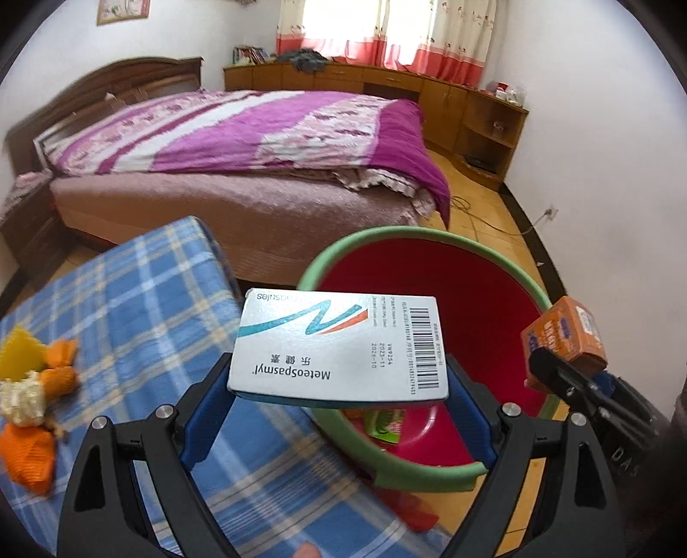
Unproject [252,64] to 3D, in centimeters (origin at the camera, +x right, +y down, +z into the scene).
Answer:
(-101.8, -253.5, 212.9)

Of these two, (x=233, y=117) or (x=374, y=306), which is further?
(x=233, y=117)

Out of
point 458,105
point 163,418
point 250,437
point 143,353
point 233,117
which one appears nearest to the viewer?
point 163,418

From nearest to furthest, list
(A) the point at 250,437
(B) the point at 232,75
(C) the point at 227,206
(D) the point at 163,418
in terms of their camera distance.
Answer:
(D) the point at 163,418 < (A) the point at 250,437 < (C) the point at 227,206 < (B) the point at 232,75

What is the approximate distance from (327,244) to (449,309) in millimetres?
361

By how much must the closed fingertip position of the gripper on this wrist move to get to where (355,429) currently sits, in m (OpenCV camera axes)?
(0.009, 0.053, 0.012)

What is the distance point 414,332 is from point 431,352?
1.2cm

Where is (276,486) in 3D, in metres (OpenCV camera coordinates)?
(-0.040, 0.128, 0.128)

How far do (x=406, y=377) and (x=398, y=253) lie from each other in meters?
0.199

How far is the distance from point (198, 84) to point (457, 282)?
3.002 m

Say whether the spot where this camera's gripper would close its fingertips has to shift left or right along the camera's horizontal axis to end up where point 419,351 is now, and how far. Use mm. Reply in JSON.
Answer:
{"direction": "right", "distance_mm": 33}

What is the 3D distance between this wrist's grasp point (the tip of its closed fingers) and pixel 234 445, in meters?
0.103

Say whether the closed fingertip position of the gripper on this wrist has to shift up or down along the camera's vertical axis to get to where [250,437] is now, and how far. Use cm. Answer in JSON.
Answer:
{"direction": "down", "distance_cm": 6.8}

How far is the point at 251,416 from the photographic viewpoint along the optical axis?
6.27 inches

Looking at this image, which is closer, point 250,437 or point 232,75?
point 250,437

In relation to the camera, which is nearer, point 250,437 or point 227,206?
point 250,437

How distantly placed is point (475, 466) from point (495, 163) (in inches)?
100.63

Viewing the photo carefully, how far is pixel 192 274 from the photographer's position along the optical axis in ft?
0.803

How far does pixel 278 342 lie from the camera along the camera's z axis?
0.339 feet

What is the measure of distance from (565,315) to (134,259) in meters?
0.416

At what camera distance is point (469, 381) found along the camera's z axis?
86 mm

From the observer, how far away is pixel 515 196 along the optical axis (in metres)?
1.595

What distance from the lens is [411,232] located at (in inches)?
10.62

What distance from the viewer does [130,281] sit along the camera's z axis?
228mm

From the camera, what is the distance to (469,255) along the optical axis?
26.9 cm

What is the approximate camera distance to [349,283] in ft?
0.855

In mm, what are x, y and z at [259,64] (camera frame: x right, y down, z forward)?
(-928, -2511, 2122)
